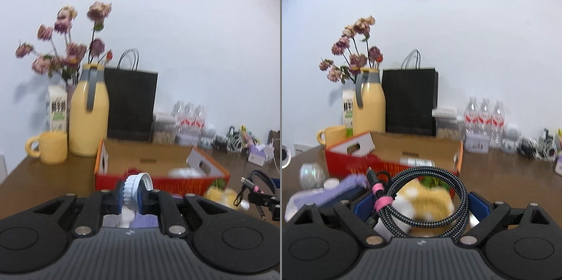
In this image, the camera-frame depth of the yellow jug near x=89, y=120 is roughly 500 mm.
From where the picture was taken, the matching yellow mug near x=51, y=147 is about 424 mm away.
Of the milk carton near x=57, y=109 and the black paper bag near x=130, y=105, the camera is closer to the milk carton.
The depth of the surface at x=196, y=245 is 48 mm.
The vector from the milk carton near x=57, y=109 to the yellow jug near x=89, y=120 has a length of 168 mm.
